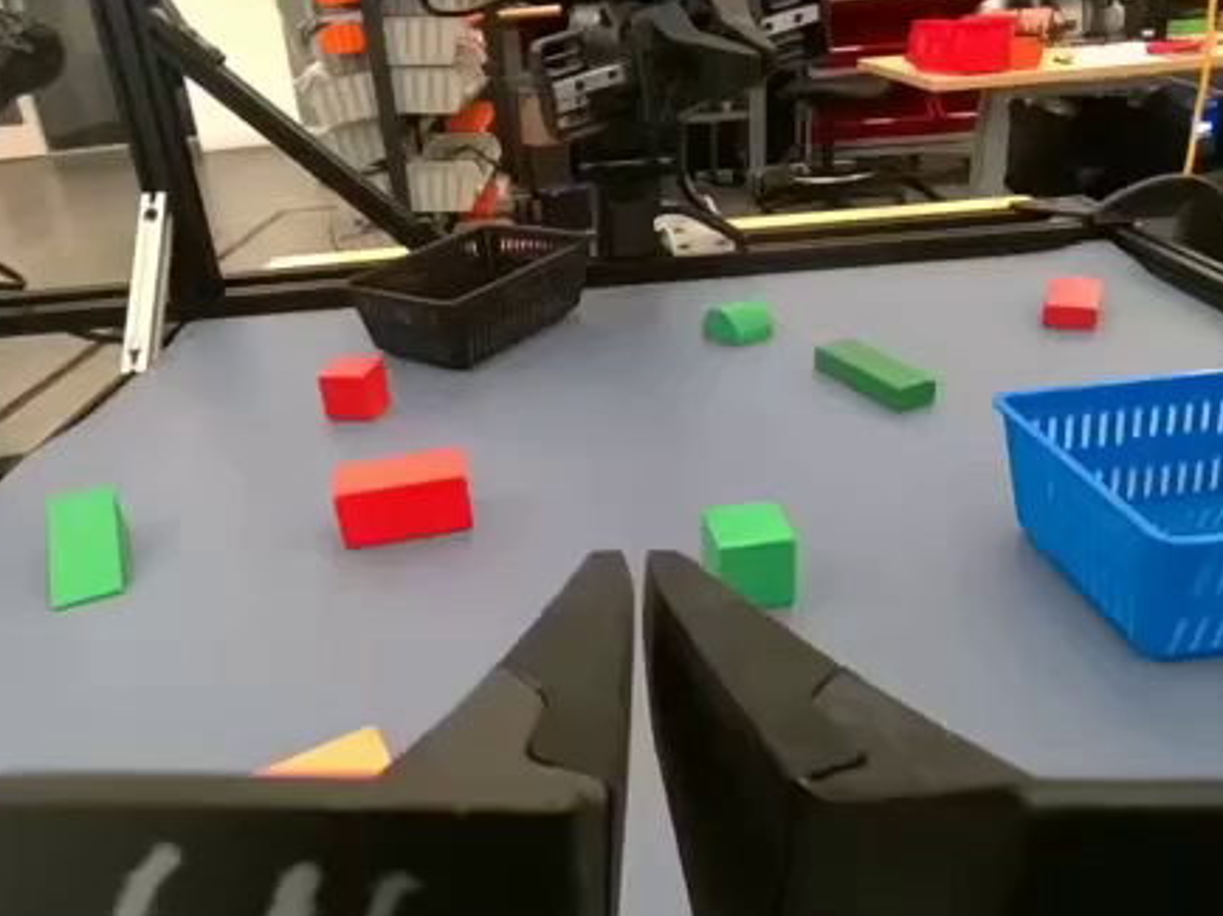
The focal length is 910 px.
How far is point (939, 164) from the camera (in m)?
3.544
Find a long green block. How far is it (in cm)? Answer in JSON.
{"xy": [85, 528], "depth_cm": 41.0}
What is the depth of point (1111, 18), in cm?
238.9
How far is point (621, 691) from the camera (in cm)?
7.0
